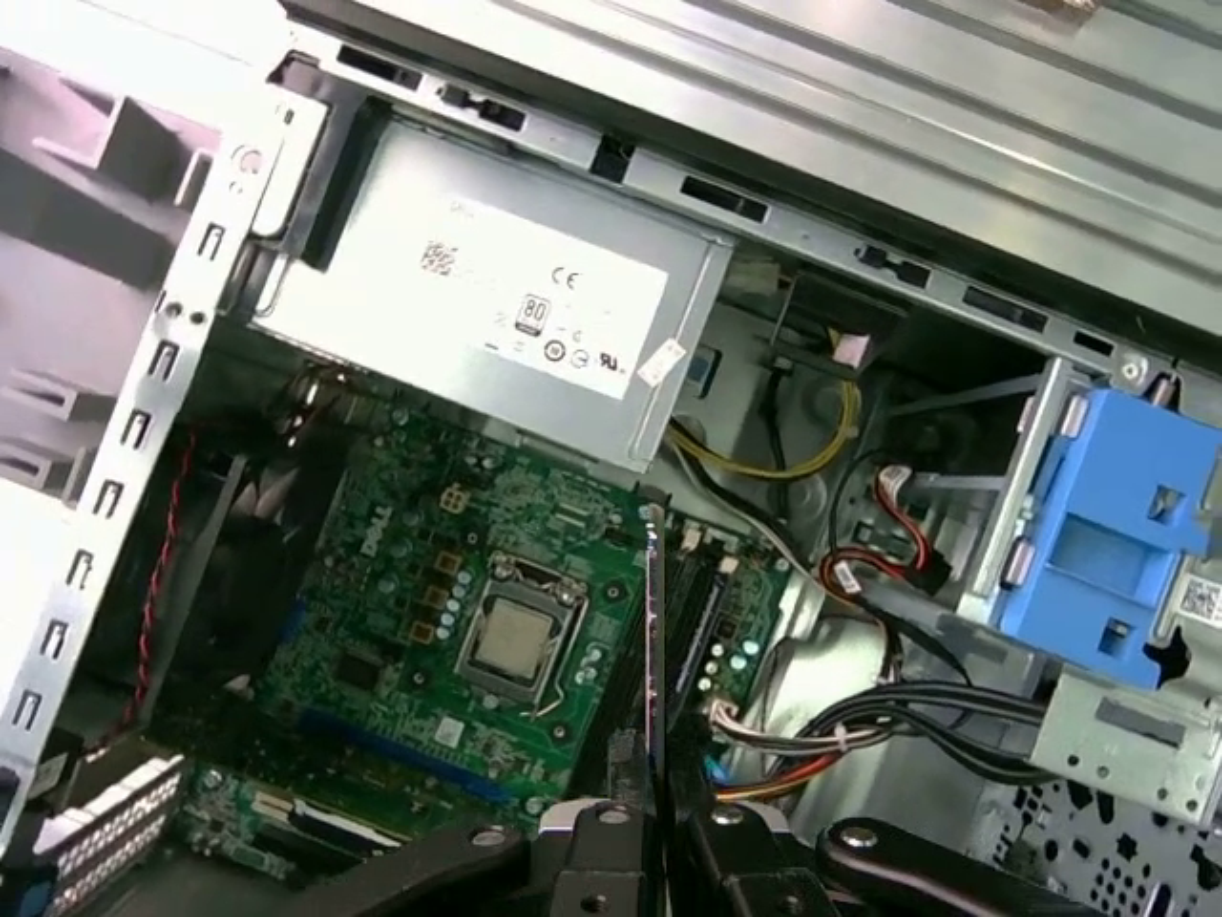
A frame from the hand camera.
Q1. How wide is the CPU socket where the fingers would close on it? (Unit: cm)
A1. Approx. 4.7 centimeters

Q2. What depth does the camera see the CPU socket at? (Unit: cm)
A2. Approx. 37.2 centimeters

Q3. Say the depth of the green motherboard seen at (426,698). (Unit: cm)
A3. Approx. 37.7 centimeters

